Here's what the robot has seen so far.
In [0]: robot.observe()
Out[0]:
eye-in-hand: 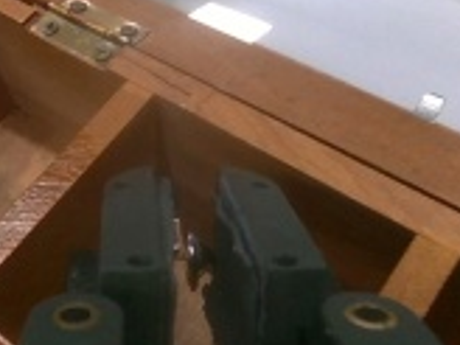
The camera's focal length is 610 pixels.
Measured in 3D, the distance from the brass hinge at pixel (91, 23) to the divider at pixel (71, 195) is 4.5 centimetres.
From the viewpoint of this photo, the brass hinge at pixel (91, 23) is 13.9 centimetres away.
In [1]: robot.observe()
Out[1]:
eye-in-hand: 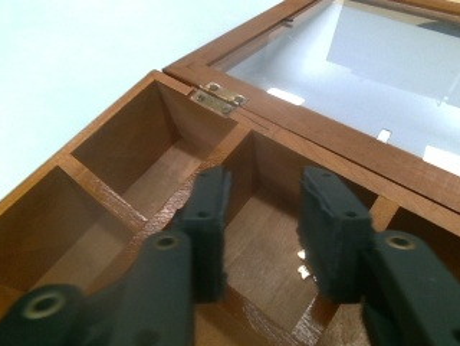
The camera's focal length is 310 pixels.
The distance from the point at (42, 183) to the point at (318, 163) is 11.9 centimetres.
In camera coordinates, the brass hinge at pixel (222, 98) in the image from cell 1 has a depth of 14.9 centimetres.
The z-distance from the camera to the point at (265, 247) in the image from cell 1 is 15.6 centimetres.
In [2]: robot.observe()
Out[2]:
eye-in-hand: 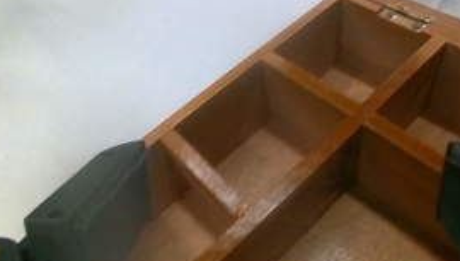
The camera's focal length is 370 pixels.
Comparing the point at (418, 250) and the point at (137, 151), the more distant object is the point at (418, 250).
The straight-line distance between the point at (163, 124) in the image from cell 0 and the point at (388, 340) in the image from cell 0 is 7.7 centimetres.
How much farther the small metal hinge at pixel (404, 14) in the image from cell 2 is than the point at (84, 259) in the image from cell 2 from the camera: 11.9 centimetres.
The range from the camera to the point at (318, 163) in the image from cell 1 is 12.0 centimetres.
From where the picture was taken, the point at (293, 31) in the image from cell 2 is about 19.3 centimetres away.
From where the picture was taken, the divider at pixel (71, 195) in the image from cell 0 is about 11.7 centimetres away.
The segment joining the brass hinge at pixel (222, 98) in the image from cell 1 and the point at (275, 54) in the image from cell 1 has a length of 10.0 centimetres.
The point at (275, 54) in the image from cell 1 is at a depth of 22.6 centimetres.
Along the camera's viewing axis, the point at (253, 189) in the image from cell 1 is 16.7 centimetres out.
